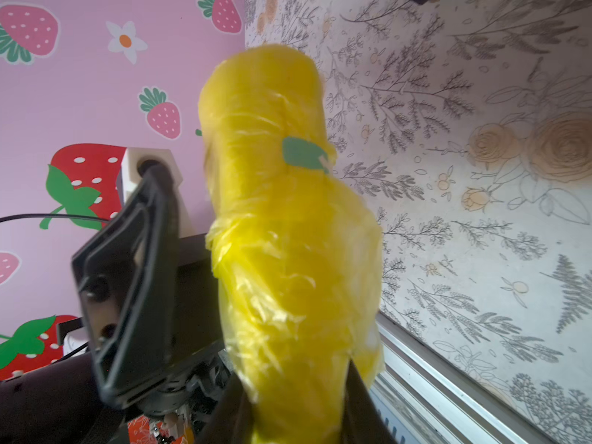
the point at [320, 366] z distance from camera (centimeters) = 6.4
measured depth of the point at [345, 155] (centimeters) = 30.7
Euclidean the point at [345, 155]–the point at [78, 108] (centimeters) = 48.2
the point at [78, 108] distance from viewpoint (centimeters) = 43.6
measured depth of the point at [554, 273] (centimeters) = 16.6
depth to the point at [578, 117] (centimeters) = 14.8
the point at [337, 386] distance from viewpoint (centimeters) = 6.5
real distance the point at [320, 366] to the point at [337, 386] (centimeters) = 0.7
